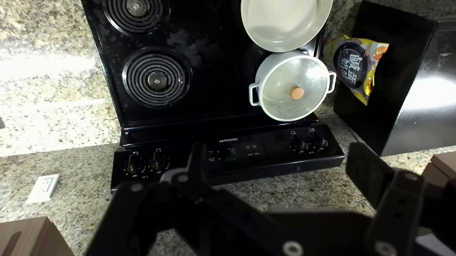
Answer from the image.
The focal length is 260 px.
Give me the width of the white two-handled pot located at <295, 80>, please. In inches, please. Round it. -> Roughly 9 in
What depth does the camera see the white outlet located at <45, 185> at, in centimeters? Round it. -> Roughly 86 cm
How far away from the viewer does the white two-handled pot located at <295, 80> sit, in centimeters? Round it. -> Roughly 86 cm
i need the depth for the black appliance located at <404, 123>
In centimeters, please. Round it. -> Roughly 85 cm
